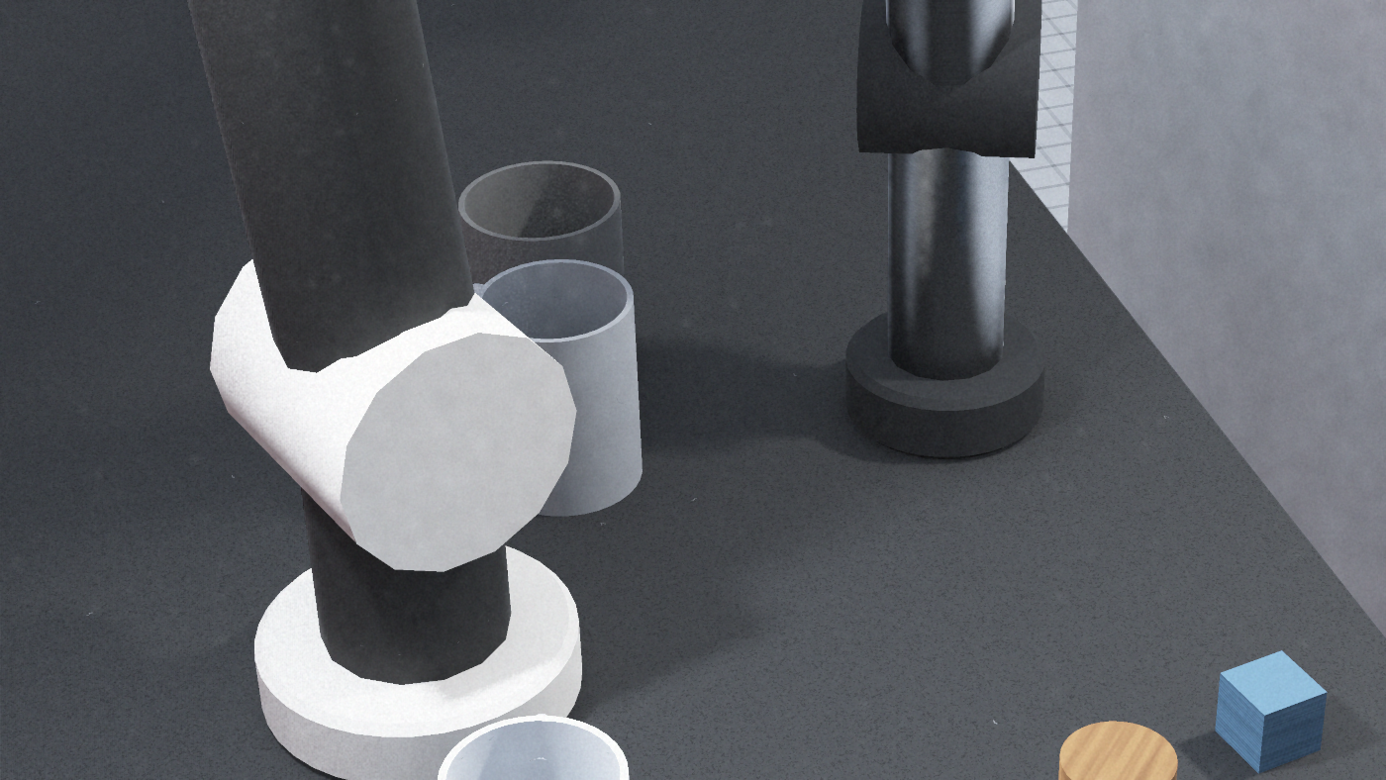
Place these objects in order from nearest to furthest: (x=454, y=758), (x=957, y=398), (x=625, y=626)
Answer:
(x=454, y=758)
(x=625, y=626)
(x=957, y=398)

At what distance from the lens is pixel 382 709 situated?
1191mm

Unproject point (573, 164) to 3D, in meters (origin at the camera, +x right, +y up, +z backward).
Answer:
(-0.061, 0.115, -1.455)

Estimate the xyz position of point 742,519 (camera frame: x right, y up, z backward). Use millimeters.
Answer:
(24, -61, -1355)

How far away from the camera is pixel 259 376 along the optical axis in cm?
115.0

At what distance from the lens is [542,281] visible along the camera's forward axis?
4.503 ft

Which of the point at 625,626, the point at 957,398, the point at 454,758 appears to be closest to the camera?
the point at 454,758

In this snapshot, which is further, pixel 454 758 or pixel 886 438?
pixel 886 438

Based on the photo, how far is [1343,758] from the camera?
119.8cm

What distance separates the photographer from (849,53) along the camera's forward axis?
176.0cm

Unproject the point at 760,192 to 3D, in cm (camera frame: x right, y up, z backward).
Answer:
(3.8, 11.2, -161.8)

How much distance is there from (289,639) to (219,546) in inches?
5.22

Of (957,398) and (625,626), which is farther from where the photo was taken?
(957,398)

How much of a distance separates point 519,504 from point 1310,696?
1.107 feet

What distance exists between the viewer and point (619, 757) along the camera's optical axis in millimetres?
1042

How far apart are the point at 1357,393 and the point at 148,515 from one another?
90.3 centimetres

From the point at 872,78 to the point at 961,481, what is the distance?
0.681 ft

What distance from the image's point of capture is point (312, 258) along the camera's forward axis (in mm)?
1086

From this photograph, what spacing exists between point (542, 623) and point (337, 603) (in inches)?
3.70

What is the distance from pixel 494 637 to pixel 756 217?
44.4 cm

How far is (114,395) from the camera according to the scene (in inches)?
57.62

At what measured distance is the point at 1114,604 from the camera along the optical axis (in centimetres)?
129.1

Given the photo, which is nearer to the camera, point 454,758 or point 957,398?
point 454,758
